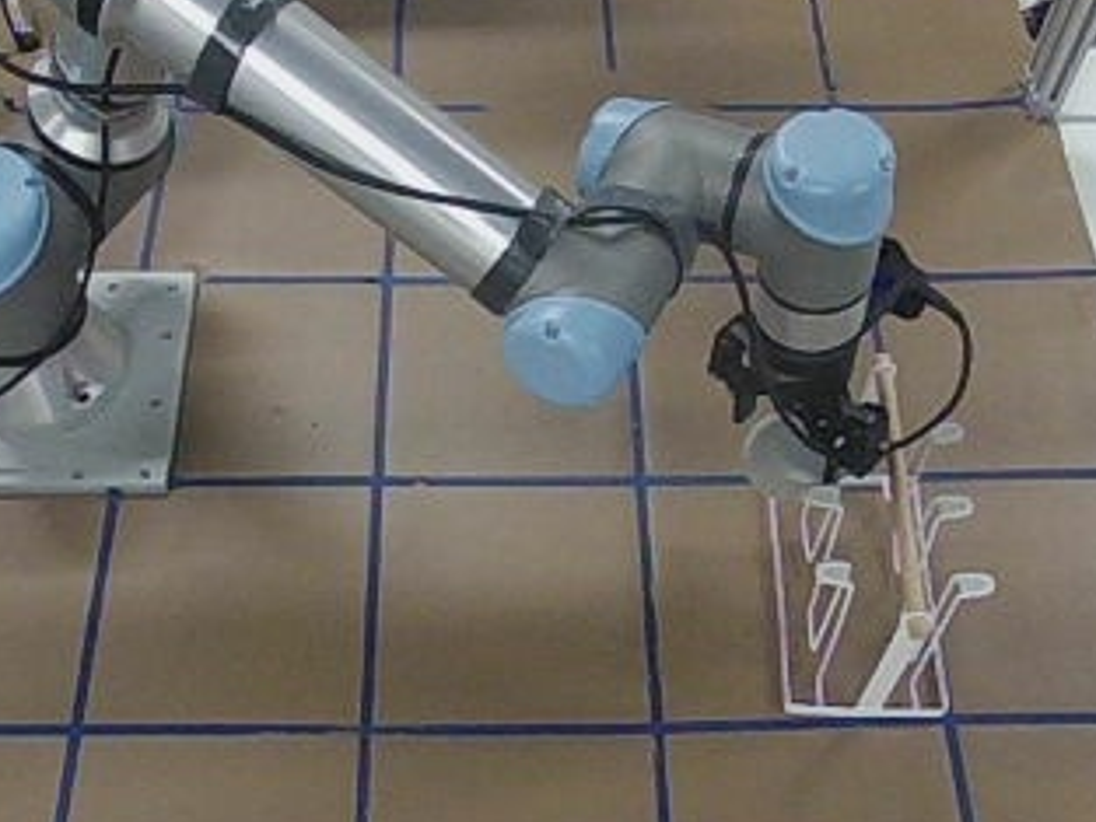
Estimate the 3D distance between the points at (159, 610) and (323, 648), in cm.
15.0
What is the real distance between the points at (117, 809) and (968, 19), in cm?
126.1
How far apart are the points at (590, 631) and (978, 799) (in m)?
0.339
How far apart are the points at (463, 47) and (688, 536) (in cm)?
67.5
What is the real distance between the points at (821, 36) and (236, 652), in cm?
96.5
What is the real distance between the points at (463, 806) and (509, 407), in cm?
38.9
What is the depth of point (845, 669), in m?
1.076
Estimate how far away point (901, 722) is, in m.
1.059
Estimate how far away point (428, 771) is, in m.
1.041
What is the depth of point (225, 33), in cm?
70.4
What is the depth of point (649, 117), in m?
0.810
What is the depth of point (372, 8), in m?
1.499
